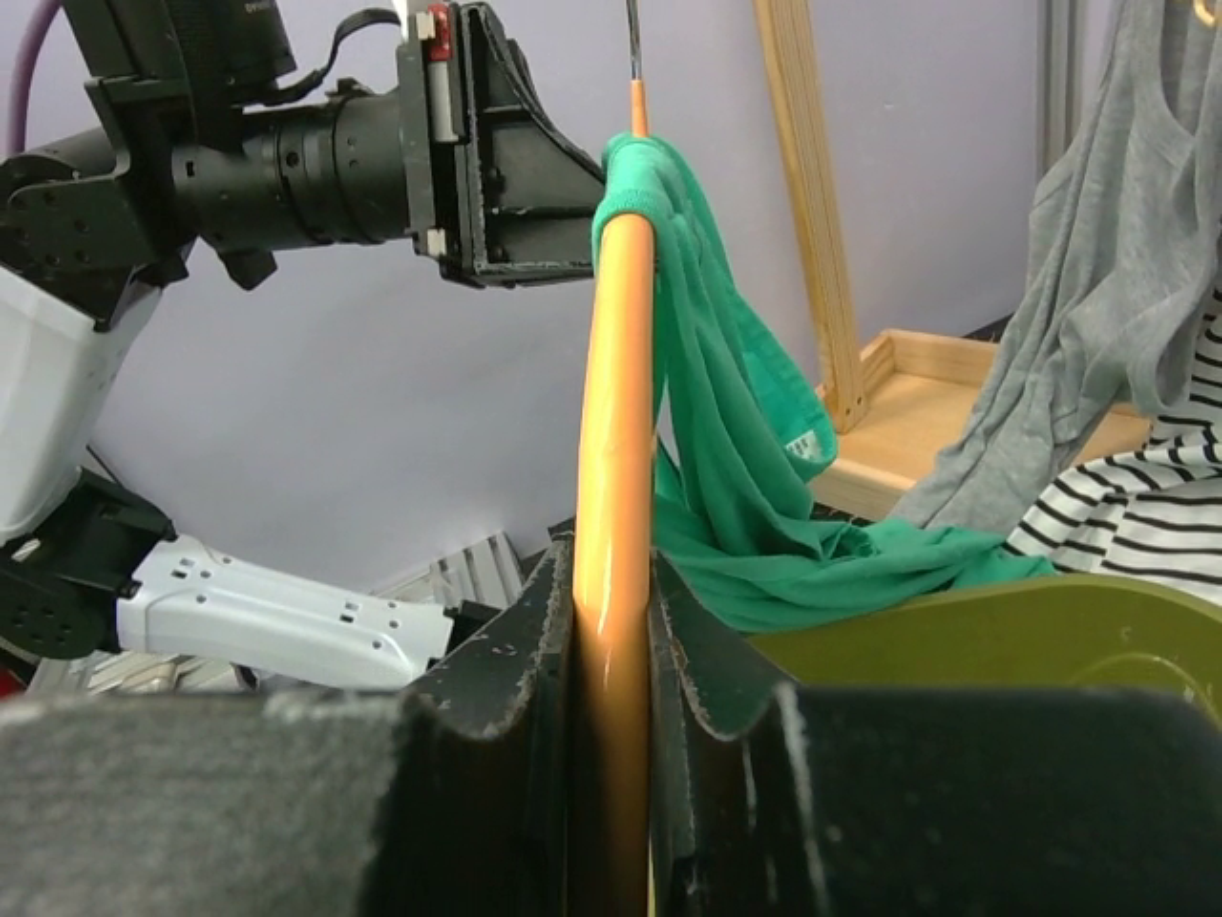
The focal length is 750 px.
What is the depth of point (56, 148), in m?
0.298
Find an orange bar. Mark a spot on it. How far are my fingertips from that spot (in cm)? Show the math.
Where the fingertips would meet: pixel (609, 564), depth ≈ 14.9 cm
Orange bar: pixel (608, 822), depth ≈ 9.3 cm
Ahead = object depth - fingertip depth = 9.3 - 14.9 = -5.6 cm
Right of the fingertips ≈ 0.0 cm
Down from the fingertips ≈ 2.5 cm
Total distance = sqrt(ahead^2 + right^2 + down^2) = sqrt((-5.6)^2 + 0.0^2 + 2.5^2) = 6.1 cm
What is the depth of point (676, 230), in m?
0.172
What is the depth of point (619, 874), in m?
0.091
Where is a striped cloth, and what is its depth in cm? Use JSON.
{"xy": [1135, 514], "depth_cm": 49.4}
